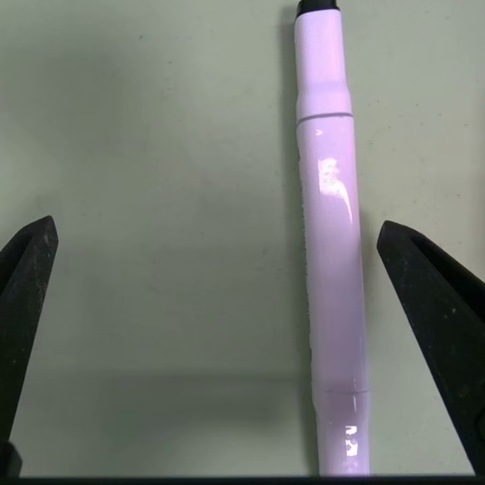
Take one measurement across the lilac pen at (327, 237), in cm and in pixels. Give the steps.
Real size ≈ 1.5 cm
Endpoints: (305, 239), (360, 235)
Apparent size = √((360 − 305)² + (239 − 235)²) = 55 px
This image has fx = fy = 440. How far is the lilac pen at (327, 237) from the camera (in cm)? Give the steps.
Depth = focal length × real size ÷ apparent size = 440 × 1.5 ÷ 55 = 12.0 cm
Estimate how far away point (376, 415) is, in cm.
13.7
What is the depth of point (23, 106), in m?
0.150
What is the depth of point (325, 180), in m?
0.126
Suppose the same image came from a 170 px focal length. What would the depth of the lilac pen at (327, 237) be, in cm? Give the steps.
Depth = focal length × real size ÷ apparent size = 170 × 1.5 ÷ 55 = 4.6 cm
